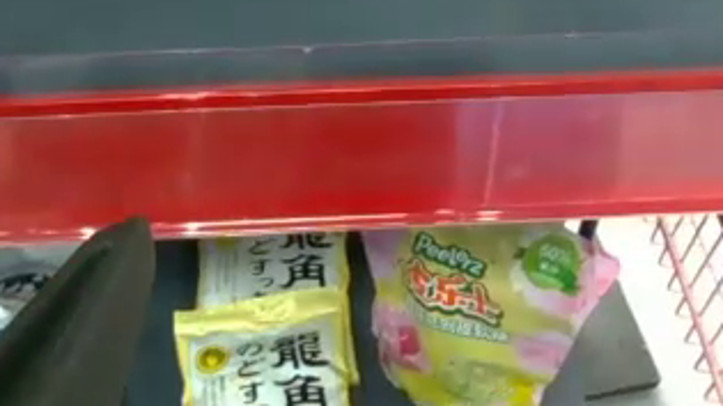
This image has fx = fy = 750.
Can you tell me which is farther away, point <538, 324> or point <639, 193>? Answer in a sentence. Point <538, 324> sits farther back.
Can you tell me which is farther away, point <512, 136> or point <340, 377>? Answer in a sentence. Point <340, 377> sits farther back.
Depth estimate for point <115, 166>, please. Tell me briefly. 22.5 centimetres or so.
